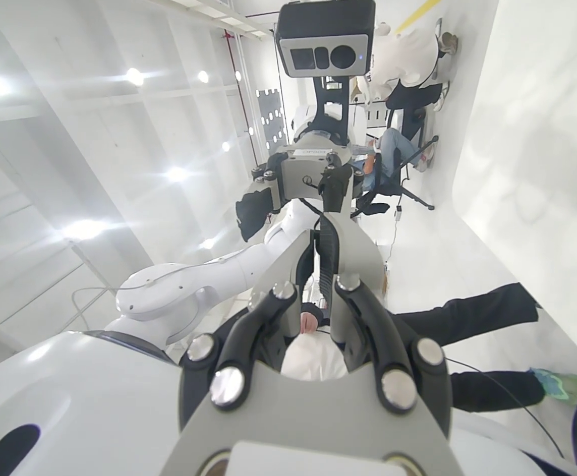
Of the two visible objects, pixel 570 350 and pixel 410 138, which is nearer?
pixel 570 350

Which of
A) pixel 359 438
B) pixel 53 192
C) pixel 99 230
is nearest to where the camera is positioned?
pixel 359 438

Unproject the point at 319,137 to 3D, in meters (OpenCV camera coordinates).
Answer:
(0.033, -0.102, 0.220)

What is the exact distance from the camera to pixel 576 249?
172 millimetres

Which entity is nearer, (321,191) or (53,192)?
(321,191)

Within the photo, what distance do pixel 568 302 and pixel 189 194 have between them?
17.818ft

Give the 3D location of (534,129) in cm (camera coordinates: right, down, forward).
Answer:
(27.2, -12.0, 21.1)

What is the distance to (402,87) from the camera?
174.9 centimetres

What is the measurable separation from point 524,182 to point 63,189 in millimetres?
5035

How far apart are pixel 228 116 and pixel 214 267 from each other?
6.030m

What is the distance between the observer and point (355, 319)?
7.9cm

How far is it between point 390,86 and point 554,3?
2.049 metres

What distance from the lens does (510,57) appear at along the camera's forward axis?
24.4 centimetres

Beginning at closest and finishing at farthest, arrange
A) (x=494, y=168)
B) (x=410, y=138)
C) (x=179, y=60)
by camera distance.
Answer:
(x=494, y=168) < (x=410, y=138) < (x=179, y=60)

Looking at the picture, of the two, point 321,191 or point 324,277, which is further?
point 321,191

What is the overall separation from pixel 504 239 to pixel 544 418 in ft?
4.314

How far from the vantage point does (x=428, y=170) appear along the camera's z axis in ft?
7.515

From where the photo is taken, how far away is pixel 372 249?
94 mm

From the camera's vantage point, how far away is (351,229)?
0.335 feet

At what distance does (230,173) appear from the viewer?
5878 mm

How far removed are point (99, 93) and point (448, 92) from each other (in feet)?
16.111

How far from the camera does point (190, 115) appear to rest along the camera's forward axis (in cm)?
482.5

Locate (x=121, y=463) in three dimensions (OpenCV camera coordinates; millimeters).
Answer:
(-141, 194, 222)
